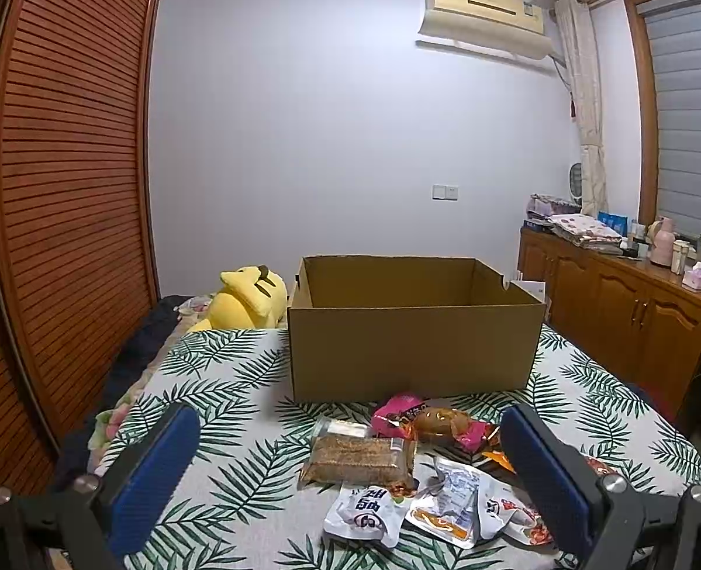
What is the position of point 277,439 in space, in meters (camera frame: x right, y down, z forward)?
(-0.076, 0.158, 0.340)

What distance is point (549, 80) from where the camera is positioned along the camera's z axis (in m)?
1.970

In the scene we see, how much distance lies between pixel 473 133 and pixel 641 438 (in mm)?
2159

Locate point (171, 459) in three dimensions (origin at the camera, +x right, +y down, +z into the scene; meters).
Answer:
(-0.051, 0.048, 0.083)

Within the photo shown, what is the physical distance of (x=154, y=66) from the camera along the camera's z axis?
1.733 metres

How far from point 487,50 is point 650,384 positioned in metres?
2.180

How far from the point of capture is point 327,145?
2021 mm

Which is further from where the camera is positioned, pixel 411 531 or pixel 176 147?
pixel 176 147

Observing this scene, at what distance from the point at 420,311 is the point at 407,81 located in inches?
80.47

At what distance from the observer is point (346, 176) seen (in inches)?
82.21

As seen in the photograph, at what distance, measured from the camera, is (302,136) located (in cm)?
199.0

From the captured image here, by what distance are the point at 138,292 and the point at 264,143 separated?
127.3cm

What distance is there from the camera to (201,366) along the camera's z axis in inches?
18.66

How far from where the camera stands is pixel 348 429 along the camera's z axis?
0.335m

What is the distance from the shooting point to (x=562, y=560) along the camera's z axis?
0.591 feet

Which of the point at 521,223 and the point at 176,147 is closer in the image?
the point at 176,147

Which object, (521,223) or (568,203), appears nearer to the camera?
(568,203)

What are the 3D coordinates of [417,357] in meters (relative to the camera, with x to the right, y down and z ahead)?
(0.075, 0.081, 0.392)

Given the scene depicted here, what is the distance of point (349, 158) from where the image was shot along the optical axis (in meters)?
2.055

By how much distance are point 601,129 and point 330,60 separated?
1.745m

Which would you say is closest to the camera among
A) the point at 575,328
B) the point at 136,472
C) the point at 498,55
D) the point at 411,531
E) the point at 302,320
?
the point at 136,472

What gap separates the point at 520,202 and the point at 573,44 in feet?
3.990

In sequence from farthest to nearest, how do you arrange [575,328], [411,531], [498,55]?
[498,55] → [575,328] → [411,531]
